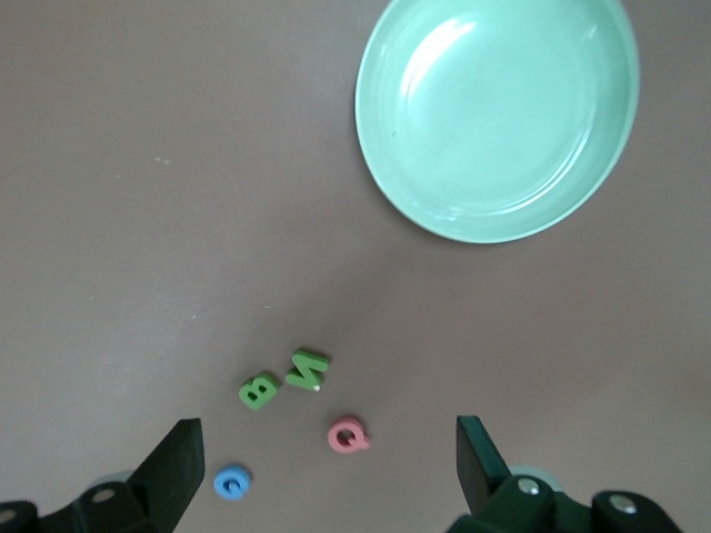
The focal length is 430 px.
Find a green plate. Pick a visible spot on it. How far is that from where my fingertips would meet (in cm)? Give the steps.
Where the fingertips would meet: pixel (329, 424), depth: about 16.4 cm
Green plate: pixel (499, 117), depth: about 32.5 cm
Forward = object depth - fingertip depth = 32.5 - 16.4 = 16.1 cm
Right of the fingertips: about 11.8 cm
Down from the fingertips: about -17.5 cm
Straight-line distance = sqrt(forward^2 + right^2 + down^2) = sqrt(16.1^2 + 11.8^2 + (-17.5)^2) = 26.5 cm
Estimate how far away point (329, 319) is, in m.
0.370
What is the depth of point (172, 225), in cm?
34.8
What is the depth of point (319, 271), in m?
0.358
